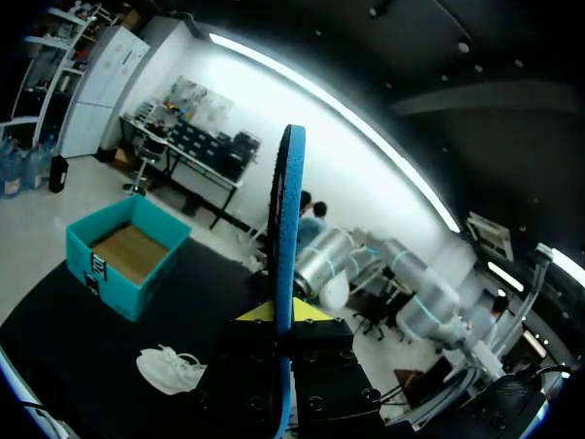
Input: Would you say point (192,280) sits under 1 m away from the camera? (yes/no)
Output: yes
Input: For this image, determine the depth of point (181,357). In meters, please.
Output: That's 0.400 m.
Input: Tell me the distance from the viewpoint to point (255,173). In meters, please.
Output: 3.083 m, roughly.
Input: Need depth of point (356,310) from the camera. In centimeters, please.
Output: 326.4 cm or so.
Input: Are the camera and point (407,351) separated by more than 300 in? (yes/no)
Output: no
